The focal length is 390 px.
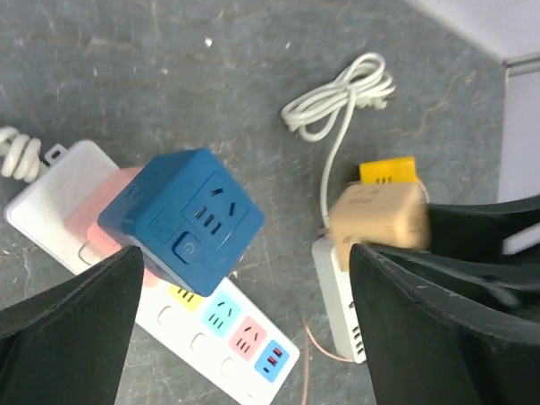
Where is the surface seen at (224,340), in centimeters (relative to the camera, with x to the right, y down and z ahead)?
(-4.2, 12.6, 35.0)

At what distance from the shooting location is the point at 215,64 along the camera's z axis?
14.35 inches

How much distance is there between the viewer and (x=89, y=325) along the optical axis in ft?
0.32

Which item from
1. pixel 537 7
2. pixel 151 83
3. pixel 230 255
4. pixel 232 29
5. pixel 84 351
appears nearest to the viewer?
pixel 84 351

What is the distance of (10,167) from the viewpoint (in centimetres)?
24.4

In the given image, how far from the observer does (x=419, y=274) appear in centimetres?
25.9

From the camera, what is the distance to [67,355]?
84 mm

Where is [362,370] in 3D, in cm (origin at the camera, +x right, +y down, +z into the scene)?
(12.3, 22.6, 52.3)

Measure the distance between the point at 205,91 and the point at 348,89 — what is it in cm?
16.2

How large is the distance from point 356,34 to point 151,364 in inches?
17.18

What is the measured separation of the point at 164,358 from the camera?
34.6 centimetres

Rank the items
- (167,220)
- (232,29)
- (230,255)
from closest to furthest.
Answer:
(167,220)
(230,255)
(232,29)

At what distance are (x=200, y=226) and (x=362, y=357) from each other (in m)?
0.36

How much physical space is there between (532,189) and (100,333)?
84.7 cm

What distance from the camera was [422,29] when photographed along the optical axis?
570mm

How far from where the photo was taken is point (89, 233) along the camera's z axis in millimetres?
219

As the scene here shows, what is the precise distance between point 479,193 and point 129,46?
638 millimetres

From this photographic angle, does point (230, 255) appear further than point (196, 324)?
No

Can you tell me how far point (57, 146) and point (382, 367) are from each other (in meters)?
0.27

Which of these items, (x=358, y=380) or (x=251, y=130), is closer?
(x=251, y=130)

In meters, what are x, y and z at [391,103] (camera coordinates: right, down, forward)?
(0.163, -0.135, 0.534)

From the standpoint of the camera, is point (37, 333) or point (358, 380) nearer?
point (37, 333)

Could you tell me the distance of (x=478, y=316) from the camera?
0.274 ft
